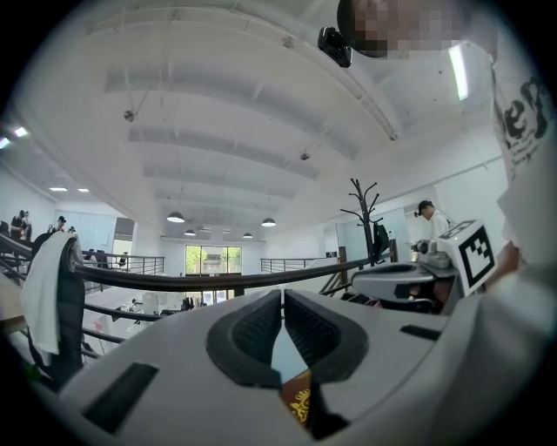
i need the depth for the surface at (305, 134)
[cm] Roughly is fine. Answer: 265
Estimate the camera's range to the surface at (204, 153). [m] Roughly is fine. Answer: 2.99
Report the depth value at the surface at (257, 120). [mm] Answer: 2312
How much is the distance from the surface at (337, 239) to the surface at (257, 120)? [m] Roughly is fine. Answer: 4.82
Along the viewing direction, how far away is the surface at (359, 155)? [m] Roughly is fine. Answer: 3.05
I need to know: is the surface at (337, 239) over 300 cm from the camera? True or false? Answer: true
